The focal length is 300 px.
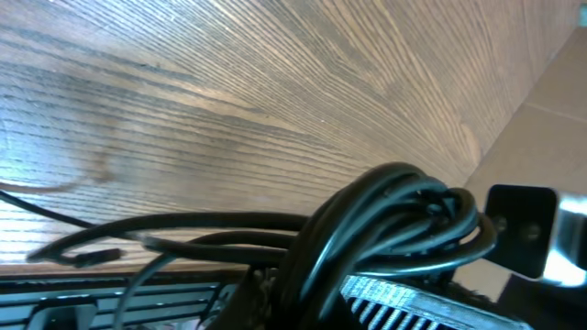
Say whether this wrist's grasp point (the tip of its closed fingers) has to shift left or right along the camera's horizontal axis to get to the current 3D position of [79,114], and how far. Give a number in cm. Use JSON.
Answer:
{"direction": "left", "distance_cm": 15.1}

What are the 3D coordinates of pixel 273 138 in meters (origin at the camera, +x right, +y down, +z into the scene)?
(-0.022, -0.029, 0.325)

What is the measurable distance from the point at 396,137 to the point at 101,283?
424 mm

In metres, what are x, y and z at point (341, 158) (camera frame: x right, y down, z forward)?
(0.065, -0.010, 0.414)

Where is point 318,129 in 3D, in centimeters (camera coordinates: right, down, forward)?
(2.9, -4.3, 35.9)

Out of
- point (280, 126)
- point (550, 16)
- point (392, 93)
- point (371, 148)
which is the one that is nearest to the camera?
point (280, 126)

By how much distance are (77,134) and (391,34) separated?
334 millimetres

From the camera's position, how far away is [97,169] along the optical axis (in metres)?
0.233

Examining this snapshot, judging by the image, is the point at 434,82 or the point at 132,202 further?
the point at 434,82

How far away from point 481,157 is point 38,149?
34.30 inches

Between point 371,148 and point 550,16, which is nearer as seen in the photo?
point 371,148

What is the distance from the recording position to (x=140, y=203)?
0.883 ft

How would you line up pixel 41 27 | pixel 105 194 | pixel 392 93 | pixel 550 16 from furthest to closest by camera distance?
pixel 550 16, pixel 392 93, pixel 105 194, pixel 41 27

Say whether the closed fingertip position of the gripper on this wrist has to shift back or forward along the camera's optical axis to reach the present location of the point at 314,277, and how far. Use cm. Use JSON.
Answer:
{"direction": "back", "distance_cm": 2.2}

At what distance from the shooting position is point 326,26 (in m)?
0.294

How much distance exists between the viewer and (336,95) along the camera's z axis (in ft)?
1.146

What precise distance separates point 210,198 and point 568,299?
0.911ft

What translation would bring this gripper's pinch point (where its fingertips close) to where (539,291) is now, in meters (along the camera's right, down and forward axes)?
(0.115, 0.025, 0.042)

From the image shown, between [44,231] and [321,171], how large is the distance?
0.954 ft

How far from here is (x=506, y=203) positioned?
149 millimetres

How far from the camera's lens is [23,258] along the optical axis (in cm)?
23.2

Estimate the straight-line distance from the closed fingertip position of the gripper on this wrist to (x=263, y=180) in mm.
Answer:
253

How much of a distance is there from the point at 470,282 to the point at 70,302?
812 mm

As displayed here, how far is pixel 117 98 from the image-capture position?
0.218 metres

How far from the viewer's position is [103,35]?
19.5 cm

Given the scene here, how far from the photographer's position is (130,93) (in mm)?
221

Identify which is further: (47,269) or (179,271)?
(179,271)
